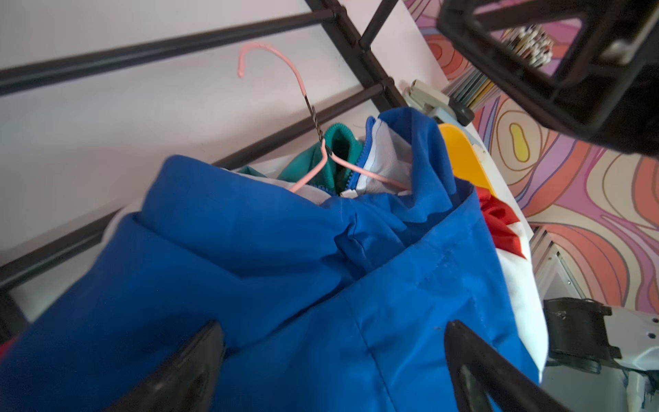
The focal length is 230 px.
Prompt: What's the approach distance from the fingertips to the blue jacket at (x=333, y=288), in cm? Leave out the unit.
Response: 3.8

